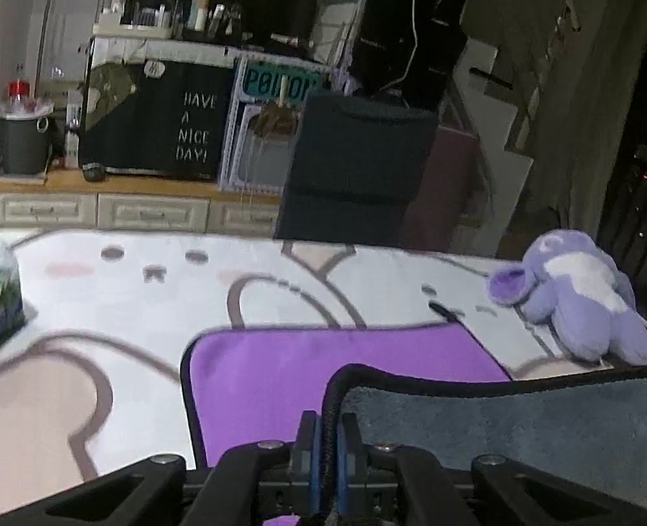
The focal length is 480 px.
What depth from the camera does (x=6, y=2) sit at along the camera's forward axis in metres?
1.423

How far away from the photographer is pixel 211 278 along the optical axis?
18.18 inches

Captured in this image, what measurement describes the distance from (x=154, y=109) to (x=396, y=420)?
195.2 cm

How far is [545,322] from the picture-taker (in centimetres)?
55.6

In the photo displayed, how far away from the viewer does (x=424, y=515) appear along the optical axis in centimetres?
7.0

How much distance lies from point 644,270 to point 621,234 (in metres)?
0.293

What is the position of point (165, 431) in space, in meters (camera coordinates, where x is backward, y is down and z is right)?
(-0.288, 0.107, -0.103)

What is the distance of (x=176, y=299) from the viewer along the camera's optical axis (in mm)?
418

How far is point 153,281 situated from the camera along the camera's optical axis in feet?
1.424

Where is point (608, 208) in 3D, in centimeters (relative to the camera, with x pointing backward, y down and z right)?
(-280.3, -39.9, 188.0)

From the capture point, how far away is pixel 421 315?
496mm

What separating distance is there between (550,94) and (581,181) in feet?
2.014

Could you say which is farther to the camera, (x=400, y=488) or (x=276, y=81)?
(x=276, y=81)

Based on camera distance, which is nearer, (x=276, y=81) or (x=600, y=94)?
(x=276, y=81)

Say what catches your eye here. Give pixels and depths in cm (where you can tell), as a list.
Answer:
- dark chair [358,162]: 121.4 cm
- purple plush toy [578,298]: 50.4 cm
- purple towel [332,363]

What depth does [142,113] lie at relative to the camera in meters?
1.838

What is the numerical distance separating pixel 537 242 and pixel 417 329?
0.893ft

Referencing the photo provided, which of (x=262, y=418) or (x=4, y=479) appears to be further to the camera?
(x=262, y=418)
